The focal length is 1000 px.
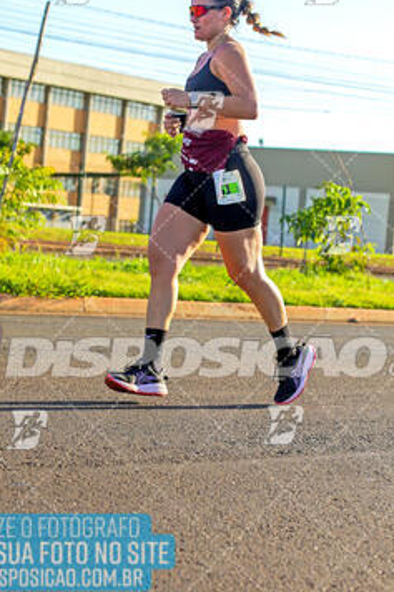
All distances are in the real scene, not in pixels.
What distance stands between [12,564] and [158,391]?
7.63 ft

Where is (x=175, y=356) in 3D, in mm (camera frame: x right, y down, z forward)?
(-157, 441, 7302)

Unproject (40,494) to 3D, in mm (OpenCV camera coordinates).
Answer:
(-491, 624, 3163)

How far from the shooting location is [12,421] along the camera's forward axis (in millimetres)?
4363

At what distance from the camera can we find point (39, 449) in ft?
12.5

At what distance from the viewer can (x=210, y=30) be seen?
4931mm

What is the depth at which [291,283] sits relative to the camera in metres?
16.0

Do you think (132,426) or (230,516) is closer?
(230,516)

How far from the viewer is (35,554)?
2623 mm

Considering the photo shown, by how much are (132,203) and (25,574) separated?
67.2m

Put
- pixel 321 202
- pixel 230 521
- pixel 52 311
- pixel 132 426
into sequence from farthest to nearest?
pixel 321 202
pixel 52 311
pixel 132 426
pixel 230 521

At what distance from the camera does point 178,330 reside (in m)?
9.14

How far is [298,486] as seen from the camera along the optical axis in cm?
349

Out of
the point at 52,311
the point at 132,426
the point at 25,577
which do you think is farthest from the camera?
the point at 52,311

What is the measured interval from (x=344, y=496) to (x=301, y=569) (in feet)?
2.73

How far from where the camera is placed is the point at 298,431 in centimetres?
457

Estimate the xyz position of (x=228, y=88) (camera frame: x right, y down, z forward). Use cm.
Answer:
(15, -100, 478)

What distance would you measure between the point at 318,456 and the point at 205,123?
1.66 meters

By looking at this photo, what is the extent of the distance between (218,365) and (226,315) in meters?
4.78

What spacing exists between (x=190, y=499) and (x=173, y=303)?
184 cm

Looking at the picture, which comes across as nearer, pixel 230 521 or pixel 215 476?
pixel 230 521

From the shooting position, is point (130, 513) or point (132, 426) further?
point (132, 426)

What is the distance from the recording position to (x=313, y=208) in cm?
1799
